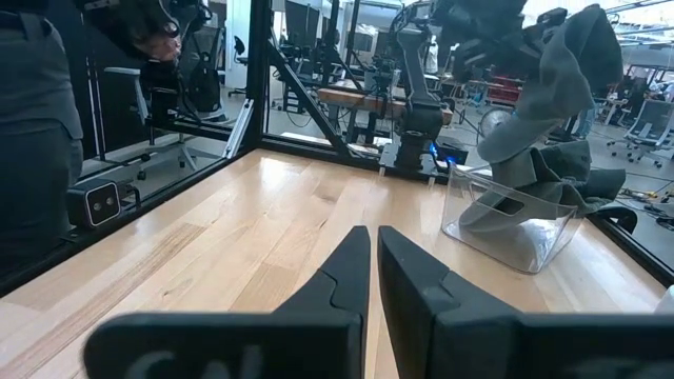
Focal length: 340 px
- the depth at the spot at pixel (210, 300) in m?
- 0.340 m
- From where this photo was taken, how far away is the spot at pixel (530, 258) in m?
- 0.501 m
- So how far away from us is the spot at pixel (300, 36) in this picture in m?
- 2.634 m
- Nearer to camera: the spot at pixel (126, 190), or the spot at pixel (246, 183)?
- the spot at pixel (126, 190)
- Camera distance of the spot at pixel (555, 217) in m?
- 0.452 m
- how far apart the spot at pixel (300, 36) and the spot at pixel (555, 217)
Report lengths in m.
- 2.568 m
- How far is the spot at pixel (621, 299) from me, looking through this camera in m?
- 0.455 m
